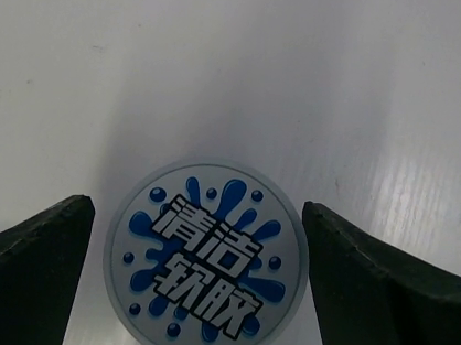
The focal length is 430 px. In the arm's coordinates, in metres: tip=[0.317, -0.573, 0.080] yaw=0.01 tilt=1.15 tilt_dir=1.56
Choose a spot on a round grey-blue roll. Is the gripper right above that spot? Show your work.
Round grey-blue roll: pixel (204, 262)
Where the gripper would land: (194, 209)
Gap right in the image ~ 0.003 m
Gap up in the image ~ -0.018 m
Image right, in the arm's axes = (cos(yaw), sin(yaw)) = (cos(0.01), sin(0.01)) = (1.000, 0.010)
Image up, in the arm's axes = (-sin(yaw), cos(yaw)) = (-0.010, 1.000)
Move = gap right * image right + gap up * image up = 0.003 * (1.000, 0.010) + (-0.018) * (-0.010, 1.000) = (0.003, -0.018) m
New position = tip + move = (0.317, -0.573) + (0.003, -0.018) = (0.320, -0.591) m
Distance to move = sqrt(0.003**2 + (-0.018)**2) = 0.018 m
Lined up (within 0.02 m)? 0.018 < 0.02, so yes
